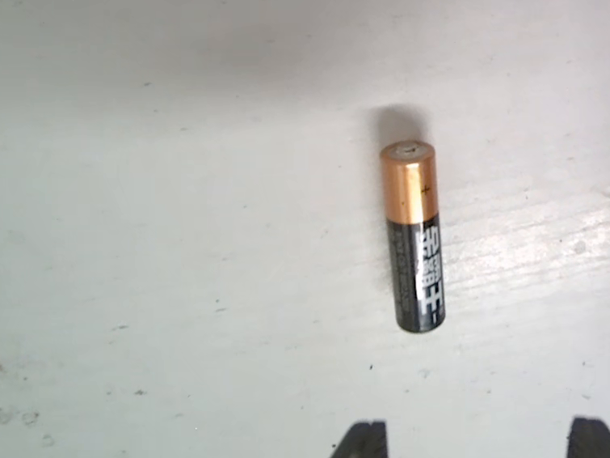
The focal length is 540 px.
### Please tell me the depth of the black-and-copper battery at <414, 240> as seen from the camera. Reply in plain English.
13.6cm.

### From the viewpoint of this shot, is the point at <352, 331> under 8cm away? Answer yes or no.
no

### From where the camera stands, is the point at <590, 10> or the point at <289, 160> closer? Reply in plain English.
The point at <590, 10> is nearer.

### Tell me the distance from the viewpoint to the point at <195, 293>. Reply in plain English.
That's 16.6cm.

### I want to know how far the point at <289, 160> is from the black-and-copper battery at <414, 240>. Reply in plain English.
roughly 3.7cm

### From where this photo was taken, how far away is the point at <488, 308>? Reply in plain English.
15.9cm.

